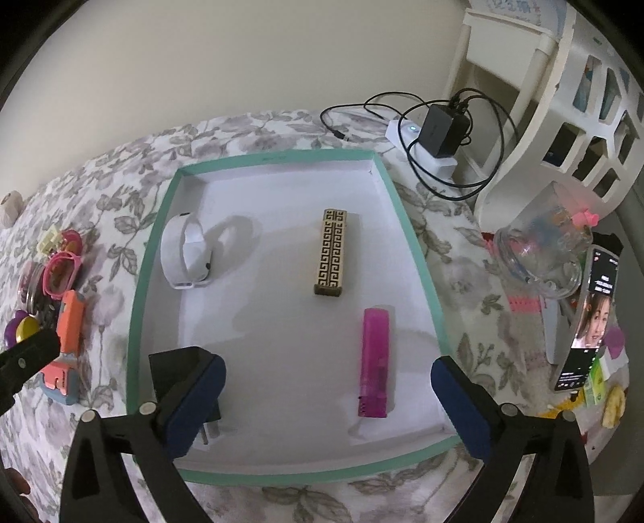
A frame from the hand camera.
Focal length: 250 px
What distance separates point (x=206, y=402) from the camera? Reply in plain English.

The range from the camera to point (x=206, y=402) is 3.4 inches.

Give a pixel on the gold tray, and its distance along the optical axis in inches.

I don't see any gold tray in this image.

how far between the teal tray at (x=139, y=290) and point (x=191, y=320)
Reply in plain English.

Measured in 3D, the distance from the teal tray at (x=139, y=290) to point (x=191, y=320) is 2.0 inches.

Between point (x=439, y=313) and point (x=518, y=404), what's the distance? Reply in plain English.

The estimated distance from point (x=518, y=404) to point (x=439, y=313) is 5.3 inches.

